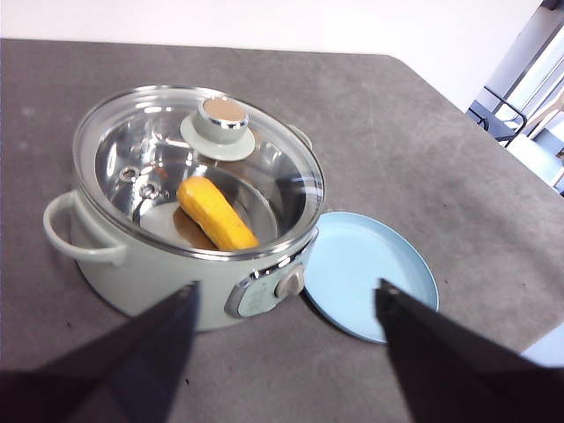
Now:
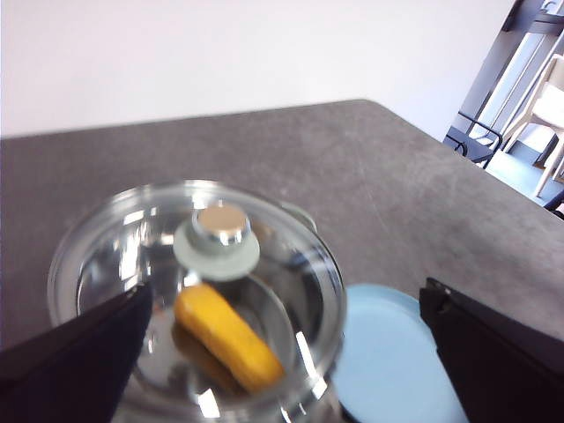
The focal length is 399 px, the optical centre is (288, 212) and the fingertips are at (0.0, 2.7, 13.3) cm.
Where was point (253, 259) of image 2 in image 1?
[248, 150]
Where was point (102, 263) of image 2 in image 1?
[121, 141]
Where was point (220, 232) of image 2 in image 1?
[222, 119]
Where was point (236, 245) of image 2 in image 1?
[234, 132]
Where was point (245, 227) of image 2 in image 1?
[244, 120]
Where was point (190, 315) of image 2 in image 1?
[190, 197]
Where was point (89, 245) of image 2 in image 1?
[111, 123]
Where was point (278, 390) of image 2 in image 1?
[252, 251]
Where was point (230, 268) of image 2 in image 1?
[227, 152]
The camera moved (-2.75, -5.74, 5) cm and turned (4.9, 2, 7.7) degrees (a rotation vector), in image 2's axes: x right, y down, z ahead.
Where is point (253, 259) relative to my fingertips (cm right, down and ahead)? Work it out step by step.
Match in image 1: (248, 150)
Lens distortion: small
Corrected for the turn = (248, 150) rotated by (-4.9, -2, -7.7) degrees = (229, 191)
Parallax in y = 191 - 259 = -68 px
Pixels from centre = 191 - 212 = -21 px
Depth = (focal length * move down - pixels from centre * move ahead) / parallax = (399 * (-5.74) - (-21) * 5) / (-68) = (-2290.26 - (-105)) / (-68) = -2185.26 / (-68) = 32.1 cm
Right of the camera = (x - centre x) * depth / focal length = (253 - 288) * 32.1 / 399 = -2.8 cm
Down from the camera = (y - centre y) * depth / focal length = (259 - 212) * 32.1 / 399 = 3.8 cm
Offset = (right, down, depth) - fingertips = (-2.8, 3.8, 32.1) - (0.0, 2.7, 13.3) = (-2.8, 1.1, 18.8) cm
Between the fingers? no
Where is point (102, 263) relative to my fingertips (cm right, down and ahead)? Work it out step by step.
Match in image 1: (121, 141)
Lens distortion: small
Corrected for the turn = (121, 141) rotated by (-4.9, -2, -7.7) degrees = (100, 199)
Parallax in y = 199 - 263 = -64 px
Pixels from centre = 199 - 212 = -13 px
Depth = (focal length * move down - pixels from centre * move ahead) / parallax = (399 * (-5.74) - (-13) * 5) / (-64) = (-2290.26 - (-65)) / (-64) = -2225.26 / (-64) = 34.8 cm
Right of the camera ~ -16.0 cm
Down from the camera ~ 4.4 cm
Offset = (right, down, depth) - fingertips = (-16.0, 4.4, 34.8) - (0.0, 2.7, 13.3) = (-16.0, 1.7, 21.5) cm
Between the fingers? no
